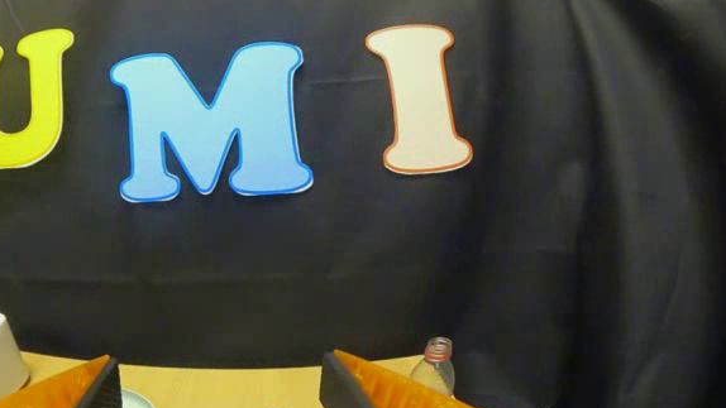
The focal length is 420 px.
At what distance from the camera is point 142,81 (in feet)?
2.02

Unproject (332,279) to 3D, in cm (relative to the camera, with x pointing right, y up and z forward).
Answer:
(-5.2, -15.7, 73.7)

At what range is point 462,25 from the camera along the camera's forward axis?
751 mm

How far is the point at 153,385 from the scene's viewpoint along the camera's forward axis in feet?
1.92

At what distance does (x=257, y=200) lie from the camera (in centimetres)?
69.2

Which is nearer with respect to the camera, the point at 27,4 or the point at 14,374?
the point at 14,374

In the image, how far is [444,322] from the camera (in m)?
0.80

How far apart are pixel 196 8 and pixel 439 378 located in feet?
2.54

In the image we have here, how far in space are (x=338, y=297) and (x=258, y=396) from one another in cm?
24.9

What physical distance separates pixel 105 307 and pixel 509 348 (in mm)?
815

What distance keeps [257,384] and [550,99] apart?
82.5cm

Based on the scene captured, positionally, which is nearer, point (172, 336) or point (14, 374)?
point (14, 374)

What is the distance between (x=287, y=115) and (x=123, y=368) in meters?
0.62

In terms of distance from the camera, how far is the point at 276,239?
707 mm

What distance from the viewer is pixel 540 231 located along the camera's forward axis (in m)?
0.76

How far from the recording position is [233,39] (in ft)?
2.14

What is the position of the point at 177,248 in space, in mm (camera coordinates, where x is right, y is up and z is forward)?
(-325, -93, 667)

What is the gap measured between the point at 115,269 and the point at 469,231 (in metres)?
0.68

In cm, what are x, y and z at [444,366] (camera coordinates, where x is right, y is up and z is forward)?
(10.8, -20.6, 43.0)

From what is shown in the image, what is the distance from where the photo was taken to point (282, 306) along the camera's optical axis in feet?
2.37
